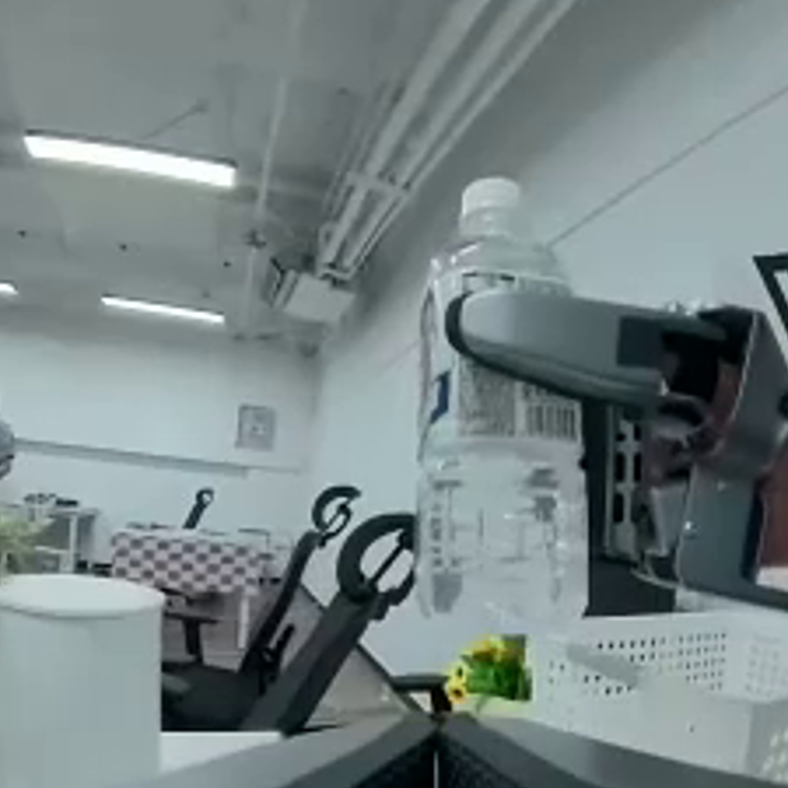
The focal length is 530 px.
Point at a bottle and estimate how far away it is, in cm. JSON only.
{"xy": [499, 443], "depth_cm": 18.9}
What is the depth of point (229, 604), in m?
4.561
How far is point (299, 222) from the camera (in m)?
4.248
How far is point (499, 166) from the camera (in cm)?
253.2
